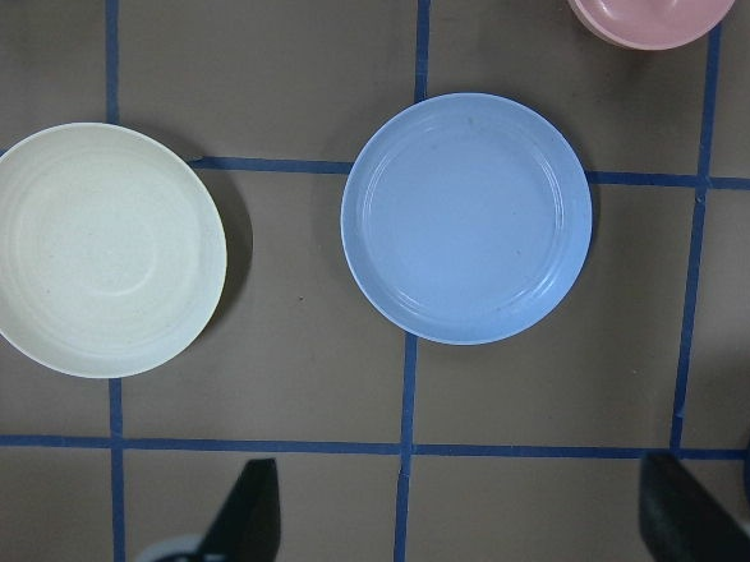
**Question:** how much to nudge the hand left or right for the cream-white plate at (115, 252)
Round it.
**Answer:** 0.26 m left or so.

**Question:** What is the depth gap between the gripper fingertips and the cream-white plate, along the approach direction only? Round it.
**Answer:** 0.33 m from the fingertips.

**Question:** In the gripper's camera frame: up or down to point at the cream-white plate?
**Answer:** The answer is up.

